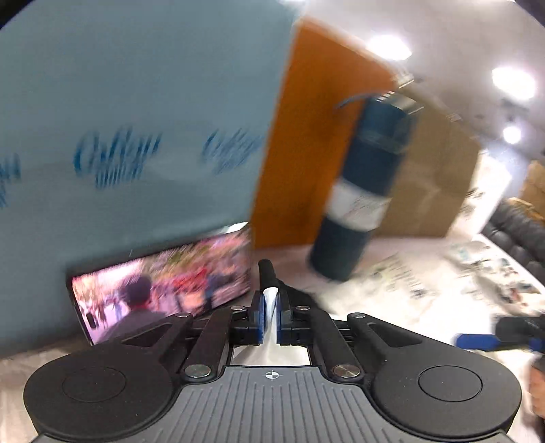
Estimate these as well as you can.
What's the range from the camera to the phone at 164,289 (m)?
Roughly 0.178m.
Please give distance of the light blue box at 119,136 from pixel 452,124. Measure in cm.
They're about 55.3cm apart.
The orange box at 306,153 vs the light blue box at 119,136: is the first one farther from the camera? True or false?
True.
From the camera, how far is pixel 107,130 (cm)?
The depth is 11.5cm.
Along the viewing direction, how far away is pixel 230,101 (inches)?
6.4in.
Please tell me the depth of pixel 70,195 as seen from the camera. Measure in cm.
It's roughly 11.4cm from the lens.
